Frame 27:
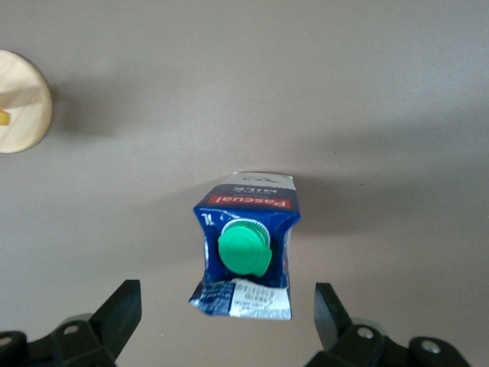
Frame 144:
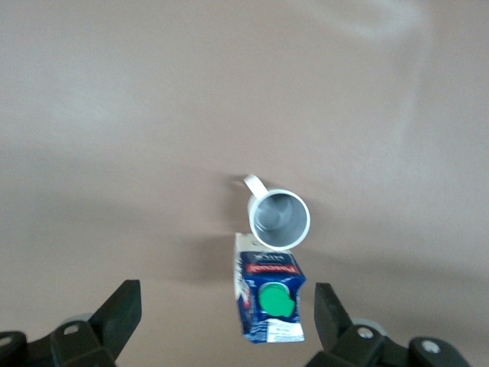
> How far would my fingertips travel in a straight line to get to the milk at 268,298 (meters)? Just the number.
0.16
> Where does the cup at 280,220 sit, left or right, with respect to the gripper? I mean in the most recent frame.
right
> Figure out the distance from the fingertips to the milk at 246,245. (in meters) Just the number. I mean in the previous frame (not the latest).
0.03
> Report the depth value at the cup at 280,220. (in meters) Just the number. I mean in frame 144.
0.50
